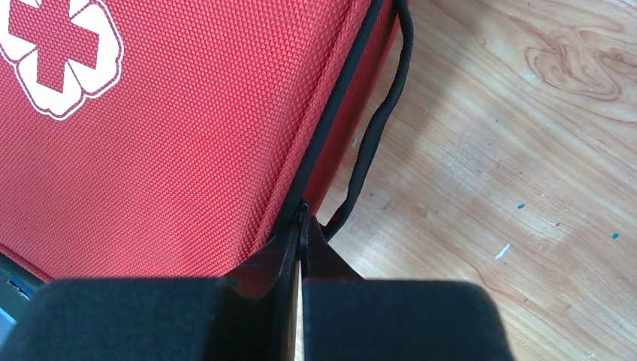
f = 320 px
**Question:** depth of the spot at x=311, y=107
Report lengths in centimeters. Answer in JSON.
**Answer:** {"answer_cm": 11.0}

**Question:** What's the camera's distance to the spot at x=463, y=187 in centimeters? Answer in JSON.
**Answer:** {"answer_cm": 18.2}

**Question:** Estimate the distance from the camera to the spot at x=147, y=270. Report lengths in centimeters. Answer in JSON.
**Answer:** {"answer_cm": 14.8}

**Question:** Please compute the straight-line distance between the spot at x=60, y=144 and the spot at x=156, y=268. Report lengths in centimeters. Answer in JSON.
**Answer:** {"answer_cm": 6.9}

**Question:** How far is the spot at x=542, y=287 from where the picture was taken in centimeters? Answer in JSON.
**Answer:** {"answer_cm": 18.3}

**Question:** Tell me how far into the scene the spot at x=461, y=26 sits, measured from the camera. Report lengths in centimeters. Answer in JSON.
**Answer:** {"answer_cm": 16.1}

